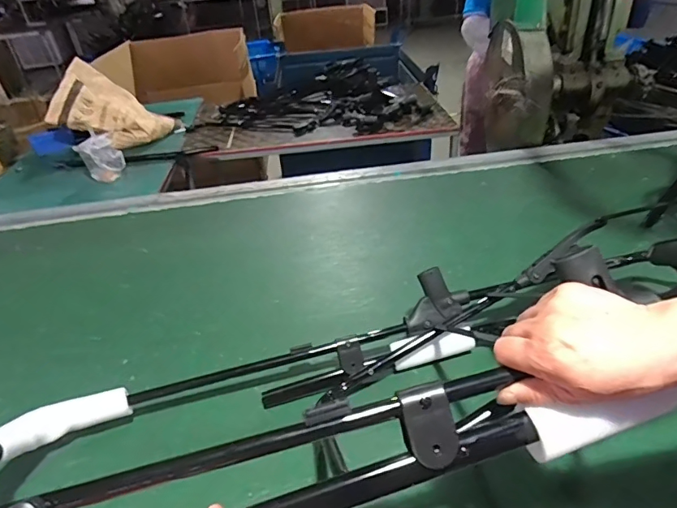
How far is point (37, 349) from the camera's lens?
0.813 meters

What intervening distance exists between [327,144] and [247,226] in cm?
58.4

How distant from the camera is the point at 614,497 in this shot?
1.745 feet

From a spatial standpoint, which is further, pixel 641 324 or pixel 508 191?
pixel 508 191

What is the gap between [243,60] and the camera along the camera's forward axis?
220.6cm

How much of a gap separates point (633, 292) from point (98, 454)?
3.074 feet

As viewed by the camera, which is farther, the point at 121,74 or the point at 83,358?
the point at 121,74

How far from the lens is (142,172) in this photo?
140.5 cm

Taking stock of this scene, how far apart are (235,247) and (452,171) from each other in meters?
0.613

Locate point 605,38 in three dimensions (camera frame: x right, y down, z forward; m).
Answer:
(0.802, -0.646, 1.392)

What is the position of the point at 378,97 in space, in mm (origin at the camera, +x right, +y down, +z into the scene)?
(141, -549, 1631)

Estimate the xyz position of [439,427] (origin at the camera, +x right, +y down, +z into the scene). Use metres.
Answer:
(0.074, 0.126, 0.339)

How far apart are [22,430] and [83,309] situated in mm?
328

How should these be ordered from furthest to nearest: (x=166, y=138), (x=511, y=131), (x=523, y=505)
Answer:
1. (x=166, y=138)
2. (x=511, y=131)
3. (x=523, y=505)

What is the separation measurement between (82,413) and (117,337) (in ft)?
0.667

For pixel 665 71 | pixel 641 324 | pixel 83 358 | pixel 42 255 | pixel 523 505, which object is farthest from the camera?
pixel 665 71

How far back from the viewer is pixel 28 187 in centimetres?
136.1

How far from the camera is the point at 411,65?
8.297 ft

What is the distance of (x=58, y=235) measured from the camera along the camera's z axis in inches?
43.51

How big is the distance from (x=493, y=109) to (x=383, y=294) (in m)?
1.017

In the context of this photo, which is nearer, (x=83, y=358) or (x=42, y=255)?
(x=83, y=358)

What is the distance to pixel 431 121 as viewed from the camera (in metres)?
1.631

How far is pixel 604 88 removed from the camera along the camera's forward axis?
142.0 cm
